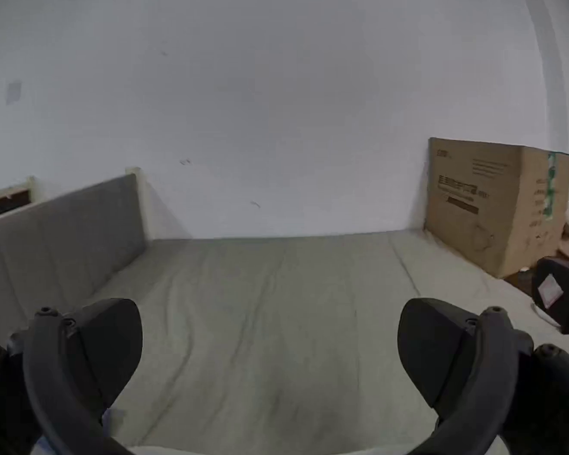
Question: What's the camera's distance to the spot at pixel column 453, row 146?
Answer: approximately 943 mm

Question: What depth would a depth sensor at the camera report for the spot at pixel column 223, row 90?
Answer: approximately 961 mm

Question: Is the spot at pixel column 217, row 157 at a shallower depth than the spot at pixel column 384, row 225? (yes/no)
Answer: yes

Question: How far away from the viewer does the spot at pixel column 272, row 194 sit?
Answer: approximately 1150 mm

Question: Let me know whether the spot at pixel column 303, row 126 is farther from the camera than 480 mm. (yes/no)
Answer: yes

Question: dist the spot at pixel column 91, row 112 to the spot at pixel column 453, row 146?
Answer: approximately 1822 mm

